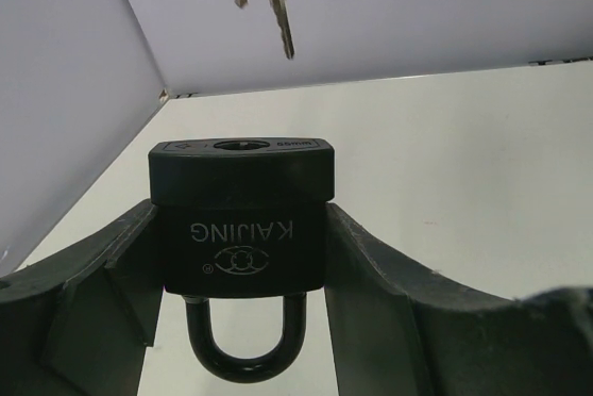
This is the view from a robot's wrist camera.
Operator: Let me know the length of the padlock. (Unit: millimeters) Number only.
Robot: 84
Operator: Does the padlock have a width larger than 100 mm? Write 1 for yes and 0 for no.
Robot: 0
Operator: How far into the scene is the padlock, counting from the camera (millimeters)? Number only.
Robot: 118
